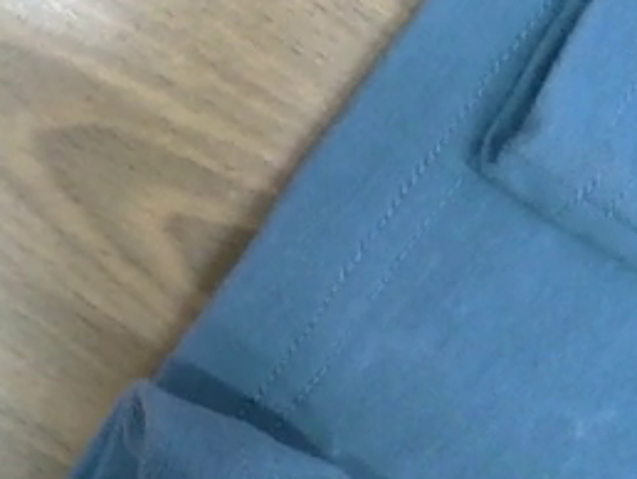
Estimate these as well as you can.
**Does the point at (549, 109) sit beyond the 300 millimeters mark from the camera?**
nope

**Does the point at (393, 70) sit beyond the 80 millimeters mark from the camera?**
yep

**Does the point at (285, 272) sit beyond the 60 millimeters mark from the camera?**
yep

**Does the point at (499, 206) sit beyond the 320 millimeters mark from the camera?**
nope

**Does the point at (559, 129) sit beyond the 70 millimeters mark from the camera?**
yep

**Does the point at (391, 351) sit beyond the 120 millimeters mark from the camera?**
yep

